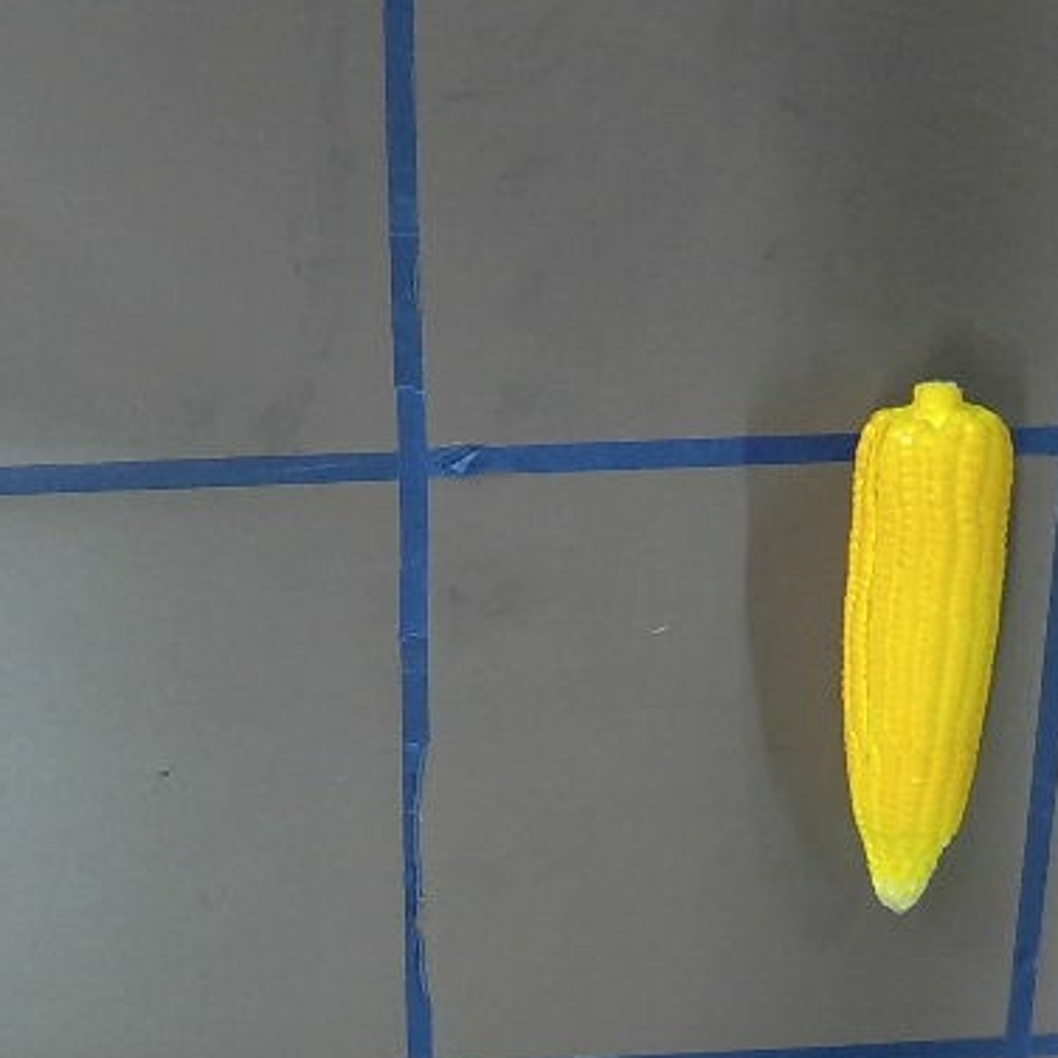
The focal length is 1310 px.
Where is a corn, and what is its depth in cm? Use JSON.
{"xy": [932, 460], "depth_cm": 41.8}
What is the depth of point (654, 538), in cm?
46.7
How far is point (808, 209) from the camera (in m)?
0.442
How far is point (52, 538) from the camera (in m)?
0.459
